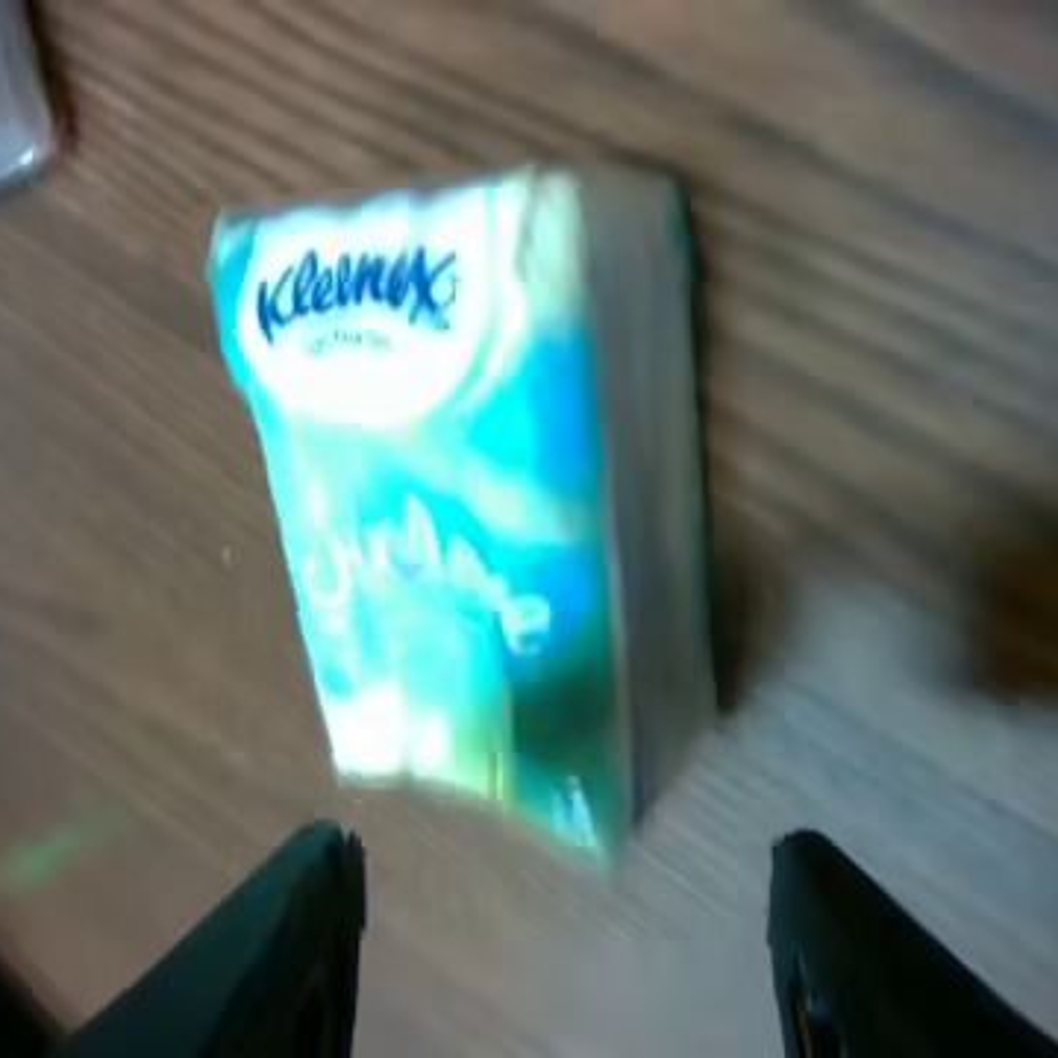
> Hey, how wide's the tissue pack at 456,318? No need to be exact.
5 centimeters
